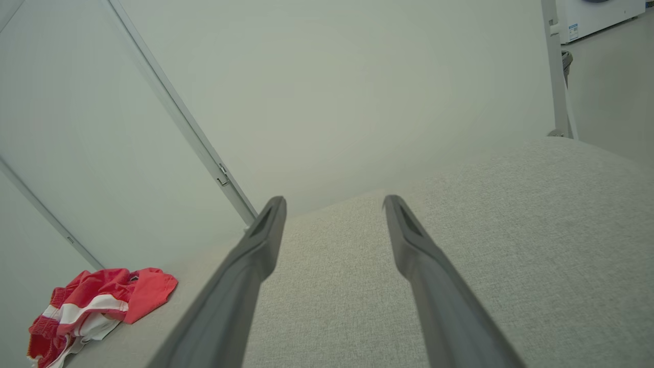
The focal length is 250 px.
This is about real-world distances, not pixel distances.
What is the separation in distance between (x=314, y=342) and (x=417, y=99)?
58.0cm

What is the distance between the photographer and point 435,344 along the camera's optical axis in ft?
0.202

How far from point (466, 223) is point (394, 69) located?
446mm

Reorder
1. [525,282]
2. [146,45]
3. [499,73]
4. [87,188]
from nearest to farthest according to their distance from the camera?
[525,282], [499,73], [146,45], [87,188]

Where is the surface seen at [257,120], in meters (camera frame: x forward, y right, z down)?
(0.732, -0.204, -0.180)

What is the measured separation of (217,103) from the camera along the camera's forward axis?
727mm

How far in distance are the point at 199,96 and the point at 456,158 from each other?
0.743m

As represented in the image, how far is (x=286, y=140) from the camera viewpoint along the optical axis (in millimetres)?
745

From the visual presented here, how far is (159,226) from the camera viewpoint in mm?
981

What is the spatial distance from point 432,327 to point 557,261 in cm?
23.2

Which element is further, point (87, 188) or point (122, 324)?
point (87, 188)

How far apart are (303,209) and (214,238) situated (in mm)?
391

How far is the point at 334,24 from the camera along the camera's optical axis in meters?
0.585

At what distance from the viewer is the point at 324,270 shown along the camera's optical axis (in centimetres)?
32.9

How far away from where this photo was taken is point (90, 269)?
111.7 centimetres

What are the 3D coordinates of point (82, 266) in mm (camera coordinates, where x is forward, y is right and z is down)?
(1096, -1113, 376)

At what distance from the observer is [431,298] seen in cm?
6.8

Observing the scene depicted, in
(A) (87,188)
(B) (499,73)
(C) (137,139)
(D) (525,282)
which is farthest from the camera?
(A) (87,188)

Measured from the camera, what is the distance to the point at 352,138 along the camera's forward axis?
0.708m

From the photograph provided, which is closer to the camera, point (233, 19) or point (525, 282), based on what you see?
point (525, 282)

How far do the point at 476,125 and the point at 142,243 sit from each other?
128.8 centimetres

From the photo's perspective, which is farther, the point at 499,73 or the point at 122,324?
the point at 499,73

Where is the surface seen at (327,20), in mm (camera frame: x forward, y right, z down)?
(584, -1, -379)
